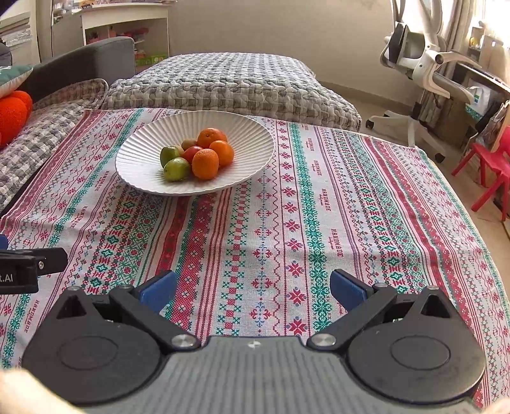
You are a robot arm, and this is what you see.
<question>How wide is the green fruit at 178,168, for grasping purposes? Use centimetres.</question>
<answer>around 3.3 cm</answer>
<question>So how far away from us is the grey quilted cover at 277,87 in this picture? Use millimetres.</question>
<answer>around 446 mm</answer>
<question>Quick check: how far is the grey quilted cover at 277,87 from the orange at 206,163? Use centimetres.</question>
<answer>around 30.0 cm</answer>
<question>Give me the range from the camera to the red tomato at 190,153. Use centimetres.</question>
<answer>around 28.0 cm</answer>
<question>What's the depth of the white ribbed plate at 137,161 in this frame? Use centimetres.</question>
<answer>around 28.5 cm</answer>
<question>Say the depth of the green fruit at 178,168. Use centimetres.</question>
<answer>around 26.4 cm</answer>
